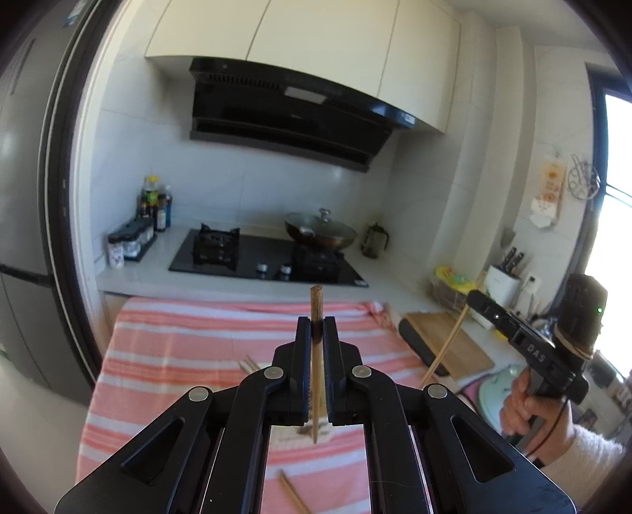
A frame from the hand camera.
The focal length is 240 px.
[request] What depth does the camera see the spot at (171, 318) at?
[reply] 23.1 in
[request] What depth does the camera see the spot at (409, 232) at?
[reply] 44.4 in
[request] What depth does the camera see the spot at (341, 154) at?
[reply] 43.4 in
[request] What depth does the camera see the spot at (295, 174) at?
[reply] 46.5 in
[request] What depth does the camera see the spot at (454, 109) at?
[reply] 32.3 in
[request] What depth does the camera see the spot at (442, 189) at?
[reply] 36.5 in
